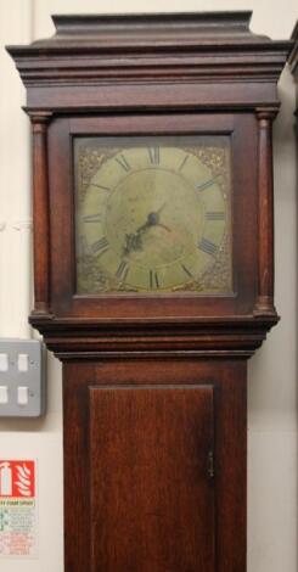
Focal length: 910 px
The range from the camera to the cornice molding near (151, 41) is 1.58 m.
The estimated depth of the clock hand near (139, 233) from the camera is 1.63 m.
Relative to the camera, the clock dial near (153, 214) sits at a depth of 1.63 m.
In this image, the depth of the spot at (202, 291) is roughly 1.62 m.
